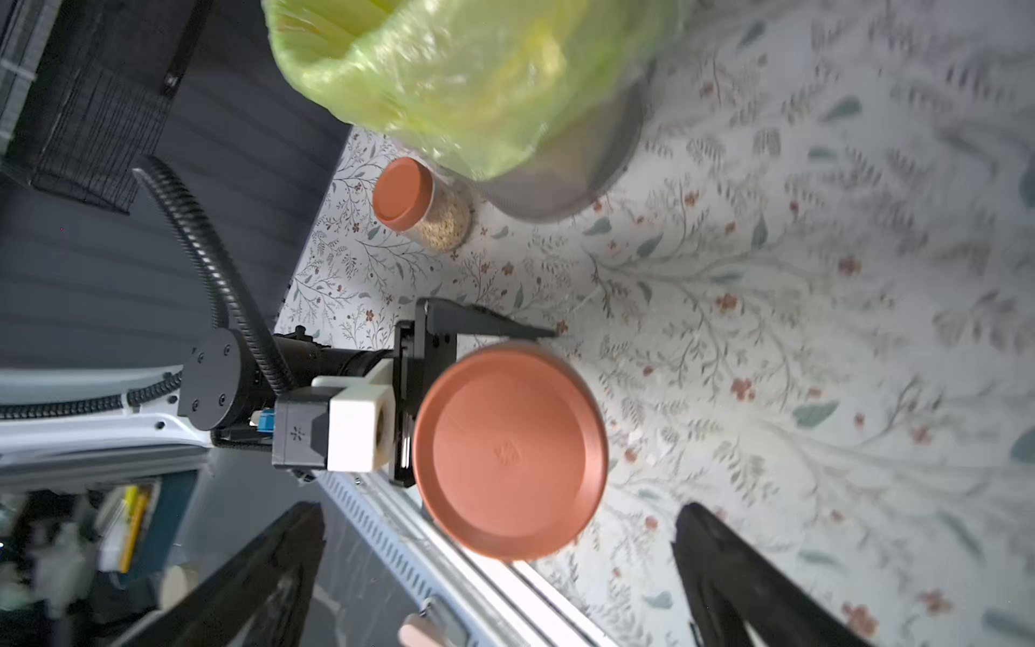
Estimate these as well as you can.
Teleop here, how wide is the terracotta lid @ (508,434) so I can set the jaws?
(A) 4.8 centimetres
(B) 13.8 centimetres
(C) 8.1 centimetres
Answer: C
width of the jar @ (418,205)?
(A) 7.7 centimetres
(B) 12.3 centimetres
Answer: A
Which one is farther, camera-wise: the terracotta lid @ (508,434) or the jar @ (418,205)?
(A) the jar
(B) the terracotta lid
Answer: A
